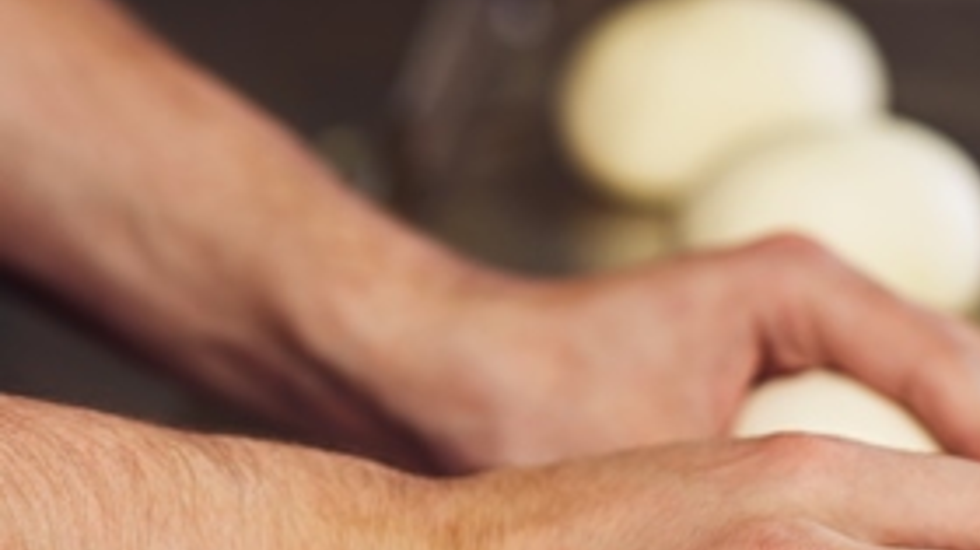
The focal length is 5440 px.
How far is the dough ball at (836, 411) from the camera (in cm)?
117.7
